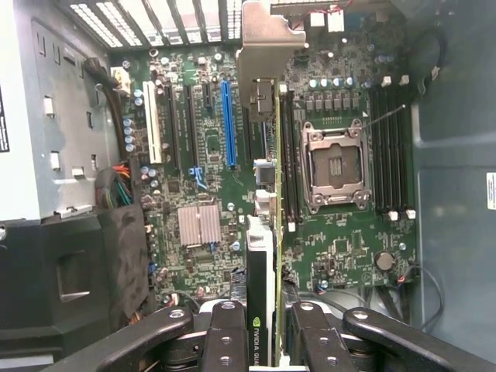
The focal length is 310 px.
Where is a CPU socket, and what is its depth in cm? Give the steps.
Position in the image: (335, 172)
Opposite edges: (332, 130), (338, 204)
Apparent size = √((338 - 332)² + (204 - 130)²) = 74 px
True size ≈ 8.3 cm
Distance = focal length × true size / apparent size = 310 × 8.3 / 74 = 34.8 cm
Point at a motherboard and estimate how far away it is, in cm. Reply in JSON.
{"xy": [204, 159], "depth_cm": 34.0}
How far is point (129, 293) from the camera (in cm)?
27.0
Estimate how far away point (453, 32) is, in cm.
27.2
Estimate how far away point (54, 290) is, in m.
0.20
